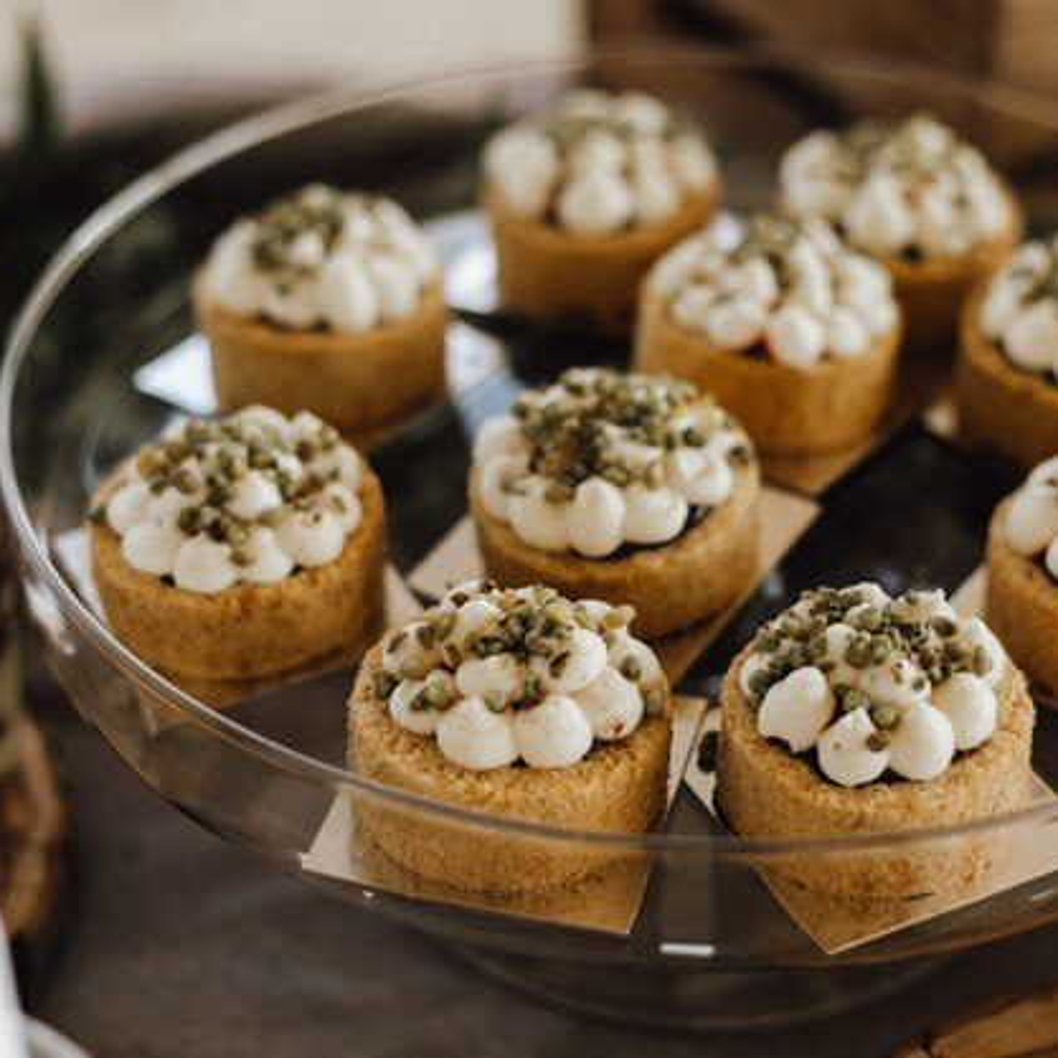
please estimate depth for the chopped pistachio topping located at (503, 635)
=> roughly 61.1 centimetres
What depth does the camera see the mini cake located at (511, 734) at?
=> roughly 60.1 centimetres
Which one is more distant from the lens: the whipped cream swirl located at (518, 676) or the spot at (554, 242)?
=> the spot at (554, 242)
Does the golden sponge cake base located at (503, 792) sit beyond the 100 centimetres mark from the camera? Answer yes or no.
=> no
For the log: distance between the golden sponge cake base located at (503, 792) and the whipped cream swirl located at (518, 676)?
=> roughly 2.6 centimetres
